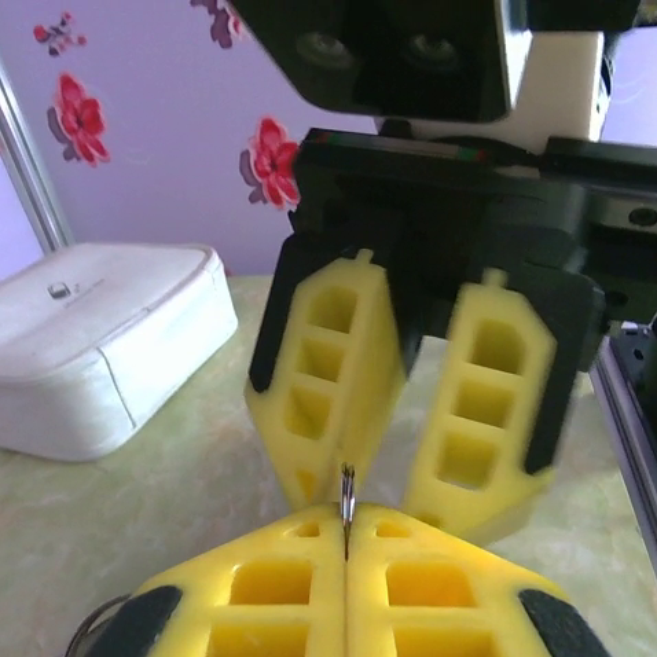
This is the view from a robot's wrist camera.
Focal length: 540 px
With the gripper as reference, the white box at column 52, row 364 sits to the left.
The along-axis distance from the fingertips to the white box at column 52, row 364 works out to 10.8 inches.
